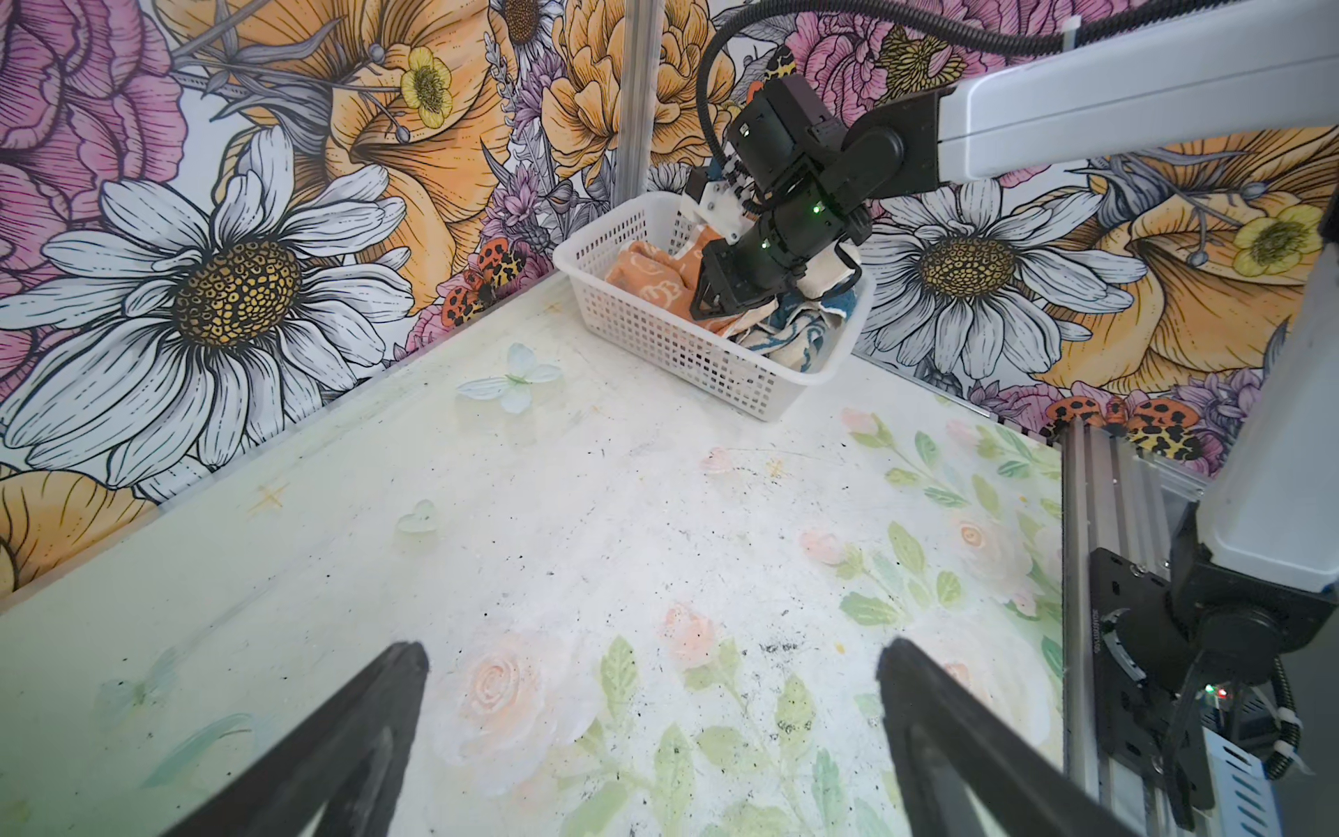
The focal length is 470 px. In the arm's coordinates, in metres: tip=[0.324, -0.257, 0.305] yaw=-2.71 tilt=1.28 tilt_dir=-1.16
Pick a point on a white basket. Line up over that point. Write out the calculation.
White basket: pixel (746, 379)
Spot straight below the gripper: below the image
Gap right in the image ≈ 0.126 m
Gap up in the image ≈ 0.352 m
Image right, in the arm's axes = (cos(yaw), sin(yaw)) = (cos(-2.71), sin(-2.71)) = (-0.908, -0.418)
Image up, in the arm's axes = (-sin(yaw), cos(yaw)) = (0.418, -0.908)
Move = gap right × image right + gap up × image up = 0.126 × (-0.908, -0.418) + 0.352 × (0.418, -0.908) = (0.033, -0.372) m
Target = tip + move = (0.324, -0.257) + (0.033, -0.372) = (0.357, -0.629) m
Distance to move = √(0.033² + (-0.372)²) = 0.373 m
Already lined up (within 0.02 m)? 0.373 ≥ 0.02, so no
